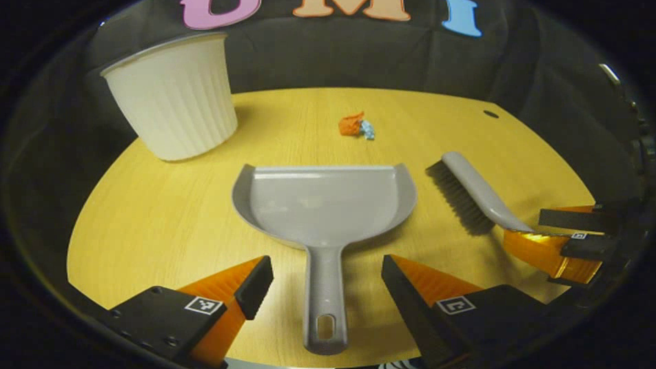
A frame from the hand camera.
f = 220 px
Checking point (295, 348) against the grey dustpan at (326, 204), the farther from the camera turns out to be the grey dustpan at (326, 204).
